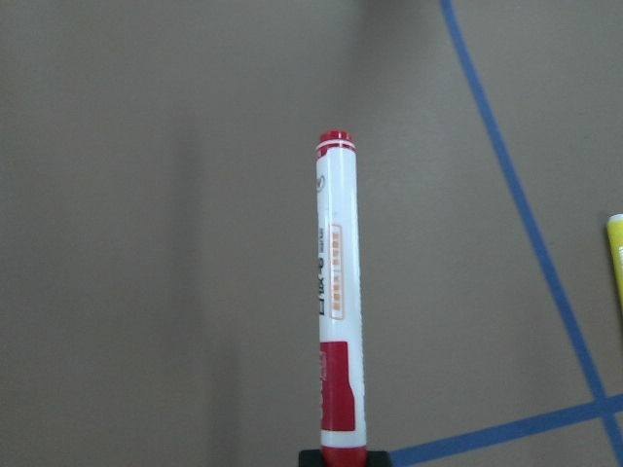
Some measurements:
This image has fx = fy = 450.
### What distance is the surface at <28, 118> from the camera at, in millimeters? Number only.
303

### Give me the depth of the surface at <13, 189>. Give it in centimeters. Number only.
28.9

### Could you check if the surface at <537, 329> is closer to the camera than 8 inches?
no

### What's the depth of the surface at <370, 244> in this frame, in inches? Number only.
12.0

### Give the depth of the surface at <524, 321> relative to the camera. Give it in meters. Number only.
0.298

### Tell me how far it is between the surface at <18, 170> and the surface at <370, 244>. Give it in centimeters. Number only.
23.5

